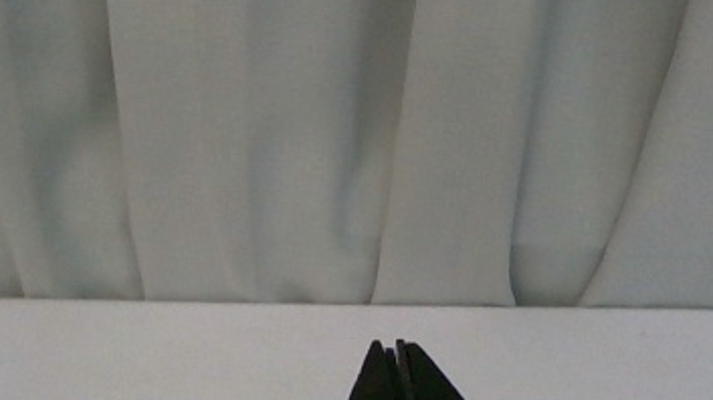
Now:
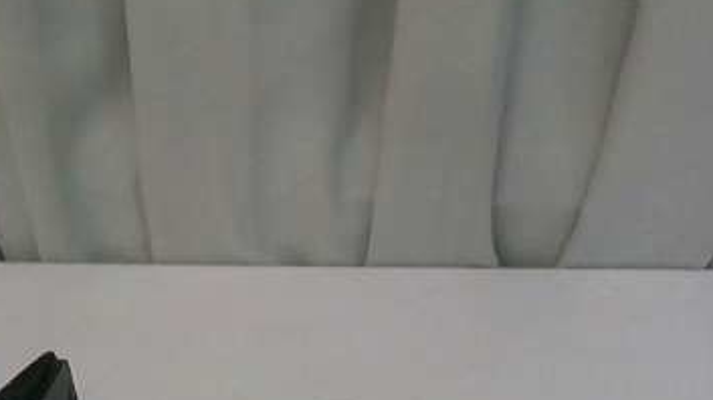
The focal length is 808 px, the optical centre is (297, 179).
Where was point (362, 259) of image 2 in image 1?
[368, 298]
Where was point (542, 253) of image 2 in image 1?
[562, 294]
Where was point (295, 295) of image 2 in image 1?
[297, 338]
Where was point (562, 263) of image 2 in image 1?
[584, 303]
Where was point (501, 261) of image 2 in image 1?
[519, 301]
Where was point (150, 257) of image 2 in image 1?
[141, 294]
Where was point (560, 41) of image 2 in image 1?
[590, 71]
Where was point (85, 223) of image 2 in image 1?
[71, 258]
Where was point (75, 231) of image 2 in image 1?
[60, 266]
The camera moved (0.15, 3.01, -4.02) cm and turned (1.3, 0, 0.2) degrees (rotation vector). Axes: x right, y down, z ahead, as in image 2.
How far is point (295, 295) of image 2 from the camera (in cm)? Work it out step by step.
In image 1: (297, 338)
Lens distortion: small
With the camera's turn undone = (297, 338) rotated by (-1.3, 0, -0.2) degrees = (298, 357)
Parallax in y = 357 − 295 = 62 px
Pixels from centre = 357 − 179 = 178 px
Depth = (focal length × move down − pixels from centre × move ahead) ÷ parallax = (808 × 3.01 − 178 × (-4.02)) ÷ 62 = (2432.08 − (-715.56)) ÷ 62 = 3147.64 ÷ 62 = 50.8 cm
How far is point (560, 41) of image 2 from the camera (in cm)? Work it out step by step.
In image 1: (590, 71)
Lens distortion: small
With the camera's turn undone = (590, 71) rotated by (-1.3, 0, -0.2) degrees = (589, 89)
Parallax in y = 89 − 41 = 48 px
Pixels from centre = 89 − 179 = -90 px
Depth = (focal length × move down − pixels from centre × move ahead) ÷ parallax = (808 × 3.01 − (-90) × (-4.02)) ÷ 48 = (2432.08 − 361.8) ÷ 48 = 2070.28 ÷ 48 = 43.1 cm
